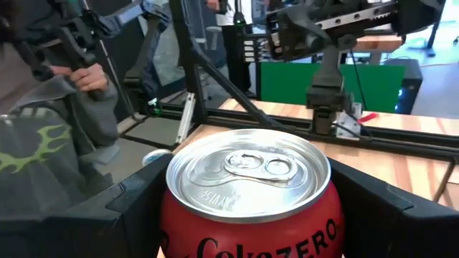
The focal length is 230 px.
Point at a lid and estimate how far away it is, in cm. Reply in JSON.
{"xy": [247, 175], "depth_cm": 7.7}
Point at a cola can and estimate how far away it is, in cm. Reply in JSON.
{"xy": [252, 205], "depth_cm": 6.8}
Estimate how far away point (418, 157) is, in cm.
50.3
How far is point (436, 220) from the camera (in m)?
0.05
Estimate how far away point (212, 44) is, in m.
2.54
